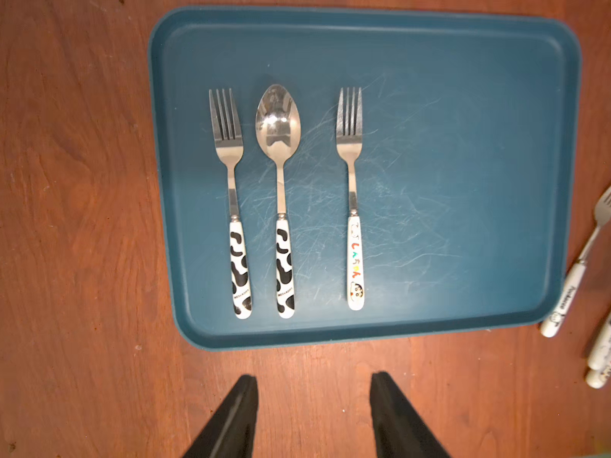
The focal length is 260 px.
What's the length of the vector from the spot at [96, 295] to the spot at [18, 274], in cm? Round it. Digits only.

6

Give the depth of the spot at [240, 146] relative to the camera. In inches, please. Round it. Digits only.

9

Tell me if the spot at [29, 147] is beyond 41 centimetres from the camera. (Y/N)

N.

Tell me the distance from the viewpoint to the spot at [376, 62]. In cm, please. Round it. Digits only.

23

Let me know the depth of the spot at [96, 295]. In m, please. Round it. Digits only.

0.24

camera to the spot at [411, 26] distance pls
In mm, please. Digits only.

222

